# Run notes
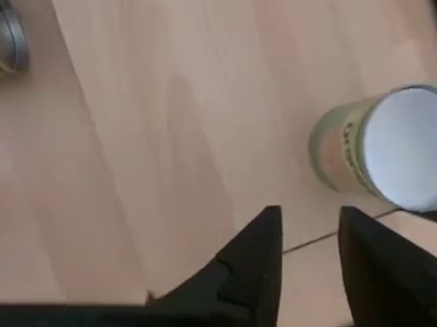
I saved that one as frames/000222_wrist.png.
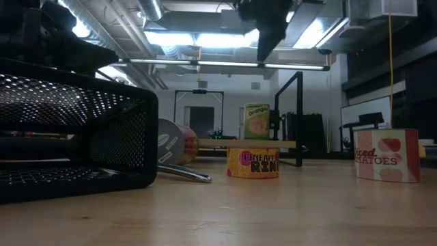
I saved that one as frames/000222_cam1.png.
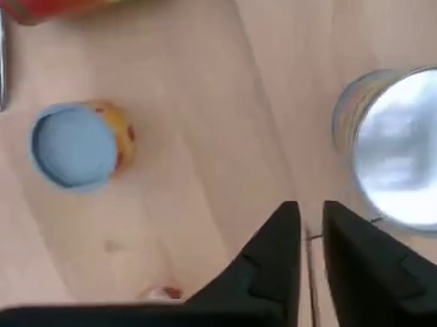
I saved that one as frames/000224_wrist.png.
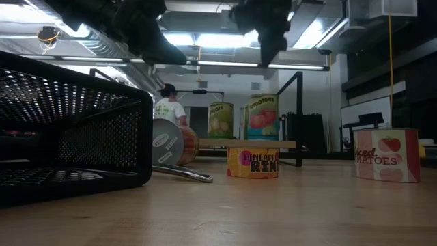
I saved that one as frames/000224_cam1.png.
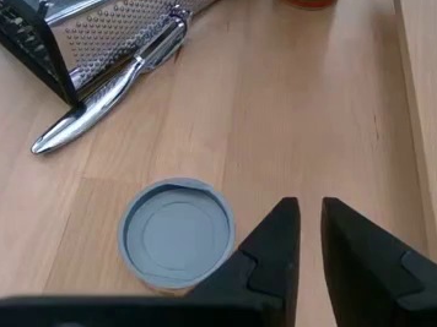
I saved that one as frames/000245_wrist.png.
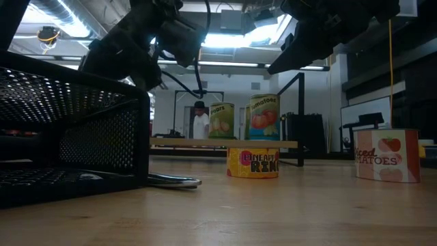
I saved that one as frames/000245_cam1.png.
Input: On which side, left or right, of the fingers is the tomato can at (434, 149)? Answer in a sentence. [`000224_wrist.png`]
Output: Measured against the claw, the tomato can at (434, 149) lies right.
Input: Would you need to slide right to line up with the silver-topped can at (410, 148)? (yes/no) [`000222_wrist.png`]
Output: yes
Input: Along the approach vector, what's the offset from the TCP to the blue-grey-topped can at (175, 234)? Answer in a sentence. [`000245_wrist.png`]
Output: Counting only the direction the gripper points, the blue-grey-topped can at (175, 234) is ahead of the jaw tips by 10 cm.
